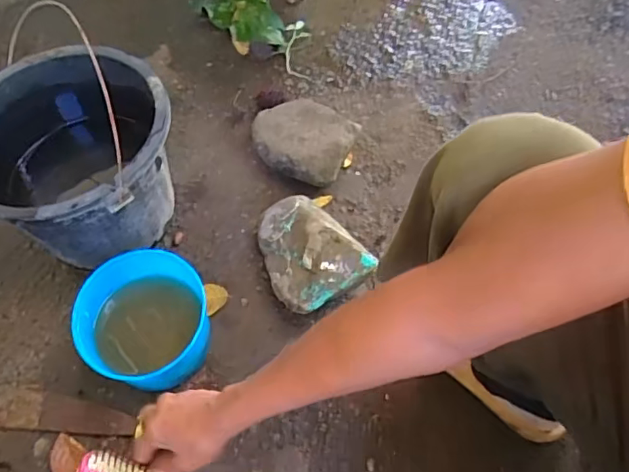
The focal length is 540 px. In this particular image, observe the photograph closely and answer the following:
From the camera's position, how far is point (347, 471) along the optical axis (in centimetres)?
65.7

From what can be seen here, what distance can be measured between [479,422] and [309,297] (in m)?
0.260

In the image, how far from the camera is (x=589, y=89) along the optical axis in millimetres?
972

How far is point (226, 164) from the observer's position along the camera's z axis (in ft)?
2.910

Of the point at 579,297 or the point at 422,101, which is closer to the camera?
the point at 579,297

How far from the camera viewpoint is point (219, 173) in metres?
0.879

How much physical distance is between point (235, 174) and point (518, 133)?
1.888 feet

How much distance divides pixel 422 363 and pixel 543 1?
956 mm

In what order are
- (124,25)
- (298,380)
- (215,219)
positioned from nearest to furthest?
(298,380)
(215,219)
(124,25)

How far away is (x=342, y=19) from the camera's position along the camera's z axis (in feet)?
3.443

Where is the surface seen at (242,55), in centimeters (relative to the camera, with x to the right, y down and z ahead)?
(-13.8, -33.9, 102.0)

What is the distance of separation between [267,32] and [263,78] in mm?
106

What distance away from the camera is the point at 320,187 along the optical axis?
0.843 m

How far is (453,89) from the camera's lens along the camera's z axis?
38.14 inches

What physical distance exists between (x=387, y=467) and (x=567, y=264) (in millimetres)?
465

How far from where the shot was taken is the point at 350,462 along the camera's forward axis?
2.180 feet

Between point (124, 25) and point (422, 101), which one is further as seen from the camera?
point (124, 25)

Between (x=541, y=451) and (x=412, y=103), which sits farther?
(x=412, y=103)

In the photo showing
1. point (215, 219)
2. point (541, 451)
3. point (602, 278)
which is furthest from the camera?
point (215, 219)

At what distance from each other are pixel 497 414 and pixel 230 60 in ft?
2.414

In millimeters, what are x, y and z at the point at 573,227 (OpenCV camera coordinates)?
(127, -4, 279)

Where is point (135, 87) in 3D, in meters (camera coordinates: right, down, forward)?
(-0.253, -0.208, 0.748)

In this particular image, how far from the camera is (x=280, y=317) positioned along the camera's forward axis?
2.474 feet
